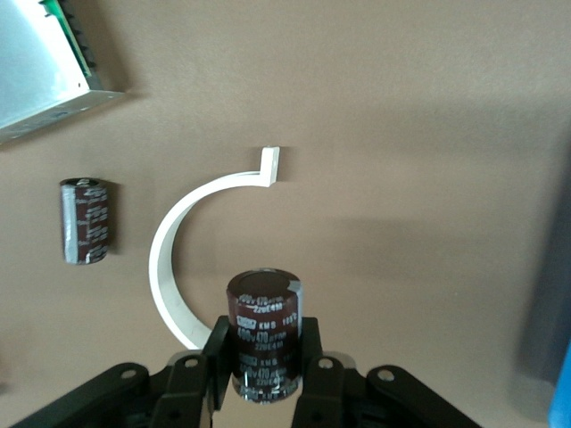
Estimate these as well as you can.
**Question:** Camera-to-dark brown capacitor at (262,313) range, in m?
**Answer:** Somewhere near 0.126 m.

**Question:** the depth at the spot at pixel (105,239), in m?
**Answer:** Looks like 0.273 m.

**Question:** camera to the spot at pixel (508,17) distance pls
Report lengths in m.
**Answer:** It's roughly 0.206 m from the lens.

**Question:** Quick one: depth of the spot at pixel (471,54), in m?
**Answer:** Roughly 0.213 m from the viewpoint.

**Question:** Between the spot at pixel (105,239) and the spot at pixel (160,105), what's the distance, in m?
**Answer:** ~0.115 m

